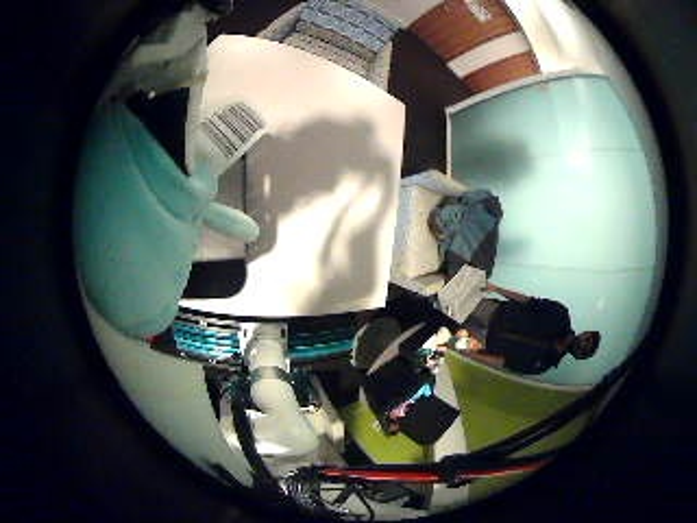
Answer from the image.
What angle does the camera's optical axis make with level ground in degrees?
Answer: 61 degrees
